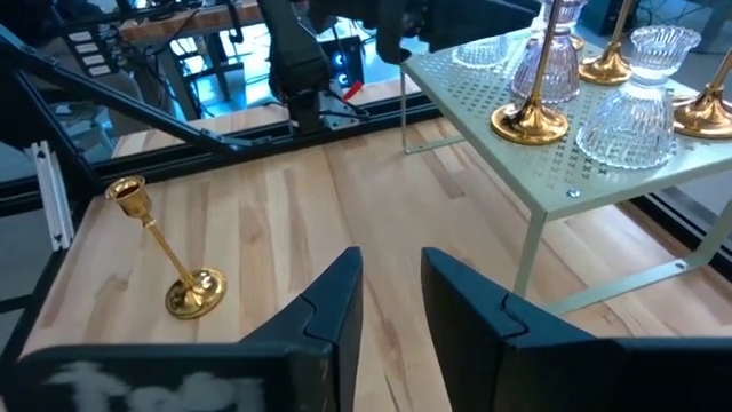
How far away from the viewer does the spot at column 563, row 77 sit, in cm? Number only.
36.2

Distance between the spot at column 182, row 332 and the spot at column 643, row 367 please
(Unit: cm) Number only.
43.5

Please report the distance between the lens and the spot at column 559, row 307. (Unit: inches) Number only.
14.6

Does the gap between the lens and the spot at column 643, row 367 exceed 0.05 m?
no

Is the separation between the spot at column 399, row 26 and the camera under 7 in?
no

